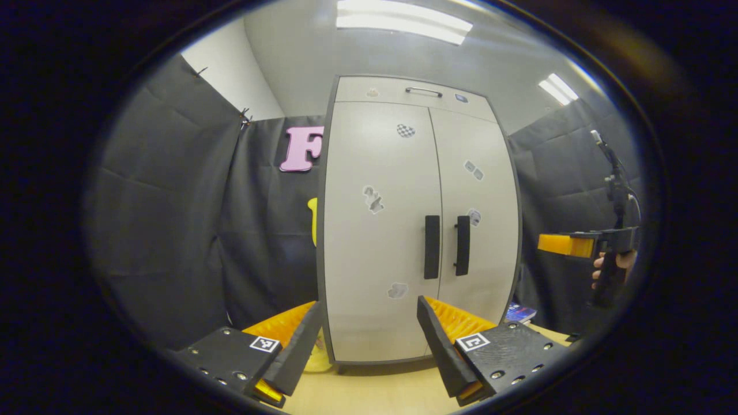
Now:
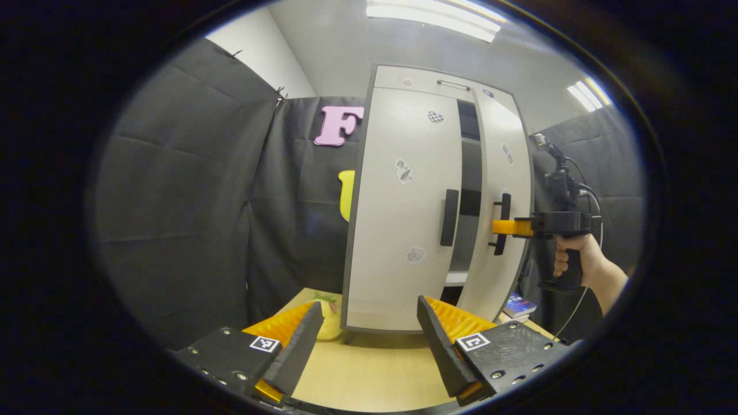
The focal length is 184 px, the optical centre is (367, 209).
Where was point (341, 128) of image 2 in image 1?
[307, 151]
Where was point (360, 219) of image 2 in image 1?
[328, 258]
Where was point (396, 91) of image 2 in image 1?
[360, 105]
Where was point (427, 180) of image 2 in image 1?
[402, 206]
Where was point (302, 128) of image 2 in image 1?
[267, 153]
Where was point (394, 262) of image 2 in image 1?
[375, 301]
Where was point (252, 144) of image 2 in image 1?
[217, 173]
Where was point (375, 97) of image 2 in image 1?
[337, 113]
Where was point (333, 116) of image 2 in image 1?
[299, 138]
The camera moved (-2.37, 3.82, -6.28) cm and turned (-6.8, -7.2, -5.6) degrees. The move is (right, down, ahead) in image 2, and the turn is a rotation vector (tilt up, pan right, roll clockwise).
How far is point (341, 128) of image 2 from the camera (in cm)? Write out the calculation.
Same point in image 1: (307, 151)
Lens distortion: too large to triangulate
Depth ≈ 105.3 cm
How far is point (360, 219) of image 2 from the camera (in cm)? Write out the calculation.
Same point in image 1: (328, 258)
Lens distortion: too large to triangulate
Depth ≈ 45.0 cm
